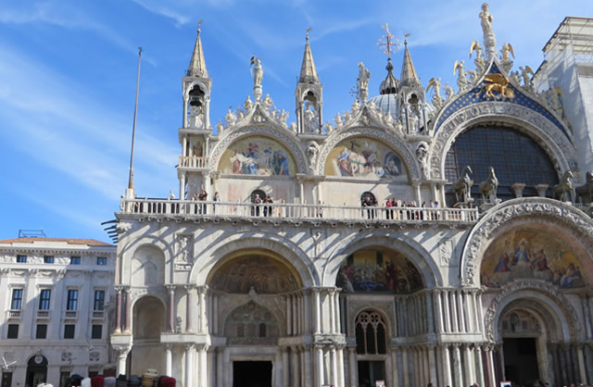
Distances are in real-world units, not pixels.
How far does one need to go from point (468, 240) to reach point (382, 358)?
22.0 ft

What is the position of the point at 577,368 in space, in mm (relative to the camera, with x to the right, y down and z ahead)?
(12884, 8045, 28234)

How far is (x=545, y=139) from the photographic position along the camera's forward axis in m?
32.6

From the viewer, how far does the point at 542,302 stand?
29000mm

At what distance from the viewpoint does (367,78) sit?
30.7m

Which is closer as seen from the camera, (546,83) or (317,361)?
(317,361)

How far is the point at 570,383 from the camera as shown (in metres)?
28.2

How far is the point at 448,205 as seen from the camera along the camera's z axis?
31125mm

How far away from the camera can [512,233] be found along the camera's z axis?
28.9m

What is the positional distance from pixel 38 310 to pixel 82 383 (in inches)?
1467

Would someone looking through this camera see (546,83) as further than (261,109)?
Yes

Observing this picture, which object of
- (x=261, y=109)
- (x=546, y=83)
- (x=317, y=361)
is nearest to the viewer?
(x=317, y=361)

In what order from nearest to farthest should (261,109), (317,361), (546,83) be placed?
(317,361) < (261,109) < (546,83)

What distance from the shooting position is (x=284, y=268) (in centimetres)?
2744

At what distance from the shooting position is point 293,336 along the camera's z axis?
87.2ft

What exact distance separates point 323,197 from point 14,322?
80.0 feet

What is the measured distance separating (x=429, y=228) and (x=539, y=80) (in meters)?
15.9

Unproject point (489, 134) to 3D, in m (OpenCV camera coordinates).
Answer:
(10.29, -3.13, 32.81)

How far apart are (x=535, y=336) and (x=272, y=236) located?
13.9 meters

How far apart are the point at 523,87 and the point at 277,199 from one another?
14.9 metres

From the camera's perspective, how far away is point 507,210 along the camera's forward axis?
28094 millimetres

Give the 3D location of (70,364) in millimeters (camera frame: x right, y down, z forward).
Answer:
(-15091, 11434, 41219)
